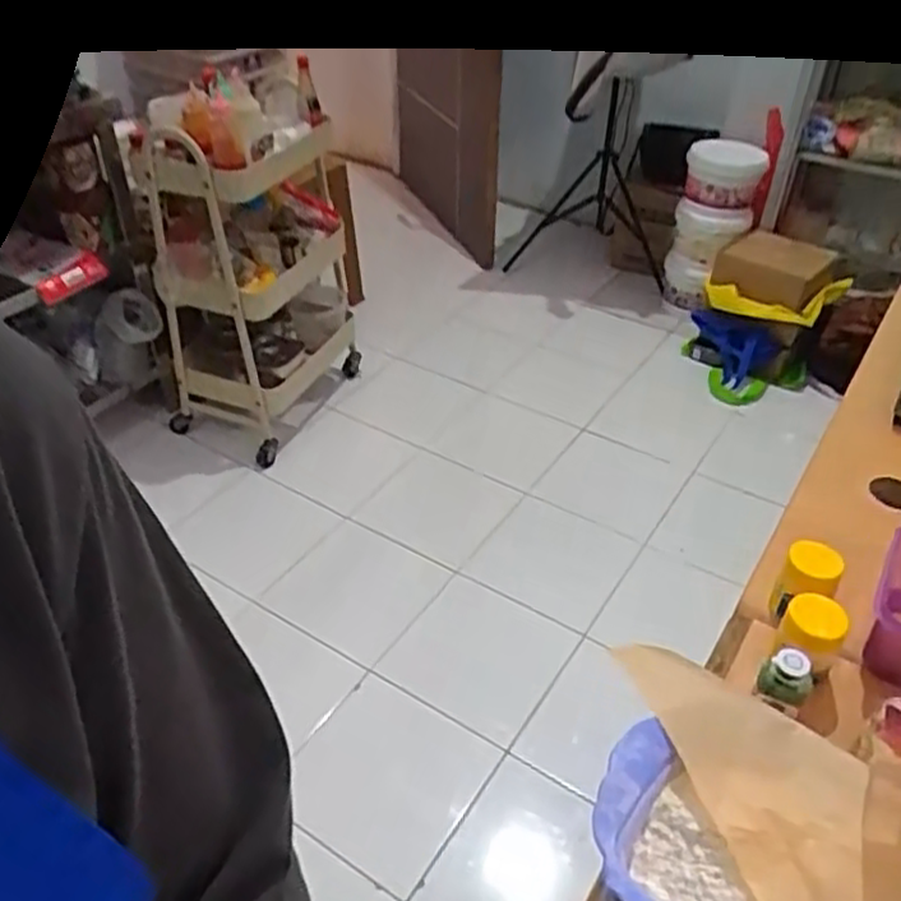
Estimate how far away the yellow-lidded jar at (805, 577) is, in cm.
69.1
